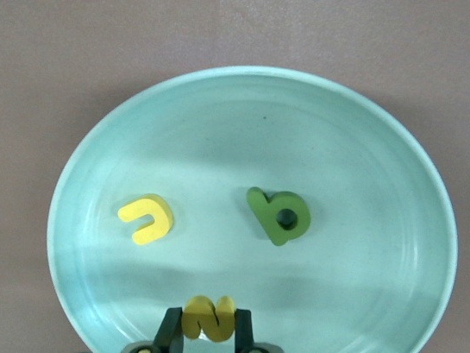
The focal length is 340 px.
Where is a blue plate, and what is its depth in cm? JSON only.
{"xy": [354, 293], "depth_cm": 18.6}
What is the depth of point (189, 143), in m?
0.162
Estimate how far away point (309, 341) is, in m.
0.200
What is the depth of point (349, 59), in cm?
14.7
